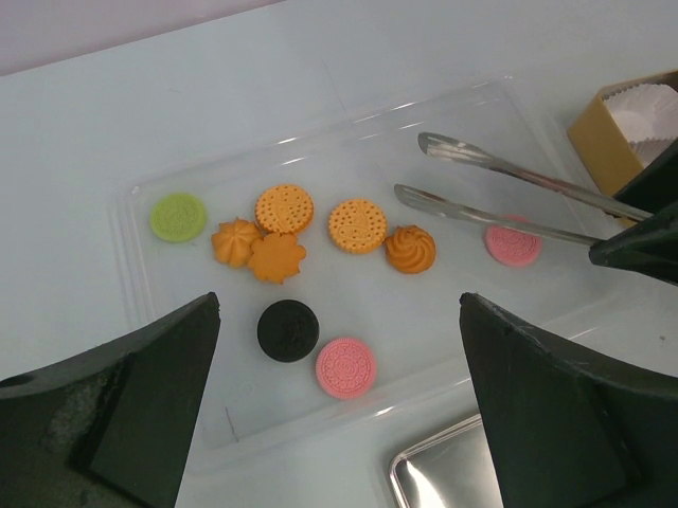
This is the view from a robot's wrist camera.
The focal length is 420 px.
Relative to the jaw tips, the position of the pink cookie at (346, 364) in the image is lower.
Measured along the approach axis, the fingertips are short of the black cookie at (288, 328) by 0.072 m.
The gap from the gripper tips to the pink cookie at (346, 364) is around 0.165 m.
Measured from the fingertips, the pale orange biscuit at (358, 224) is 0.195 m away.
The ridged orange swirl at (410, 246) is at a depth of 0.329 m.
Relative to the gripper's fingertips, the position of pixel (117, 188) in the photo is higher.
